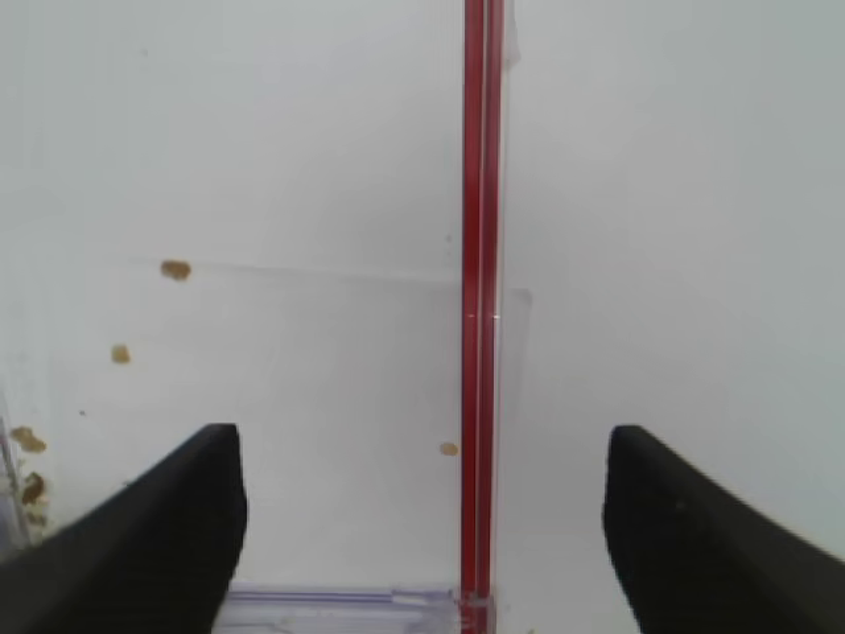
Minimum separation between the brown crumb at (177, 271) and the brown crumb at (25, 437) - 2.9 inches
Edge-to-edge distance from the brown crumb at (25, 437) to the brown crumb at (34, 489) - 0.3 inches
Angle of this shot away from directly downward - 19 deg
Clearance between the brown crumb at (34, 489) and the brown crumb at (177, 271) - 3.5 inches
